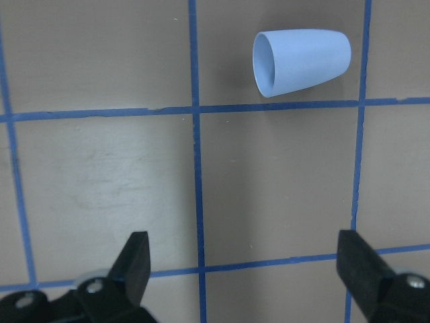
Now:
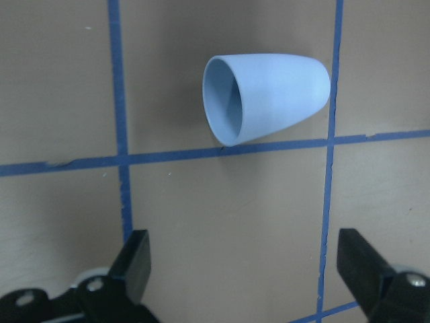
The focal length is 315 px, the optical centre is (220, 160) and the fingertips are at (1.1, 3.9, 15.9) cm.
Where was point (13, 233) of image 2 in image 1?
[125, 154]
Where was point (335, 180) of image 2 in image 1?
[366, 136]
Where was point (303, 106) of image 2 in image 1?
[324, 70]
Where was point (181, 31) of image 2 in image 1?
[238, 15]
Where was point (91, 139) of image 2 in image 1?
[175, 94]
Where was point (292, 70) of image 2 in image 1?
[317, 41]
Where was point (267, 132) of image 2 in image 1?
[296, 90]
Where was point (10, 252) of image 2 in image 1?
[124, 166]
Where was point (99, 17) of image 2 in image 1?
[183, 11]
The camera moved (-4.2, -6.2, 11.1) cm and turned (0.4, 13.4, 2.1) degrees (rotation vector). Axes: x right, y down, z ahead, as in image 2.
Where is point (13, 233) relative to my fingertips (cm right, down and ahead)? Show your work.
In image 1: (125, 154)
Lens distortion: small
With the camera's turn undone = (125, 154) rotated by (-0.4, -13.4, -2.1) degrees = (37, 161)
Disparity in y = 161 − 233 = -72 px
Pixels from centre = 161 − 160 = 1 px
Depth = (focal length × move down − pixels from centre × move ahead) ÷ disparity = (315 × (-6.2) − 1 × 11.1) ÷ (-72) = (-1953 − 11.1) ÷ (-72) = -1964.1 ÷ (-72) = 27.3 cm
Right of the camera = (x − centre x) × depth ÷ focal length = (13 − 220) × 27.3 ÷ 315 = -17.9 cm
Down from the camera = (y − centre y) × depth ÷ focal length = (233 − 160) × 27.3 ÷ 315 = 6.3 cm
From the fingertips = (right, down, depth) − fingertips = (-17.9, 6.3, 27.3) − (1.1, 3.9, 15.9) = (-19.0, 2.4, 11.4) cm
Is that point where the fingertips would close? no
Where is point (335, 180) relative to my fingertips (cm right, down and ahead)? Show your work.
In image 1: (366, 136)
Lens distortion: small
With the camera's turn undone = (366, 136) rotated by (-0.4, -13.4, -2.1) degrees = (283, 136)
Disparity in x = 283 − 335 = -52 px
Pixels from centre = 283 − 220 = 63 px
Depth = (focal length × move right − pixels from centre × move ahead) ÷ disparity = (315 × (-4.2) − 63 × 11.1) ÷ (-52) = (-1323 − 699.3) ÷ (-52) = -2022.3 ÷ (-52) = 38.9 cm
Right of the camera = (x − centre x) × depth ÷ focal length = (335 − 220) × 38.9 ÷ 315 = 14.2 cm
Down from the camera = (y − centre y) × depth ÷ focal length = (180 − 160) × 38.9 ÷ 315 = 2.5 cm
From the fingertips = (right, down, depth) − fingertips = (14.2, 2.5, 38.9) − (1.1, 3.9, 15.9) = (13.1, -1.4, 23.0) cm
Is that point where the fingertips would close? no
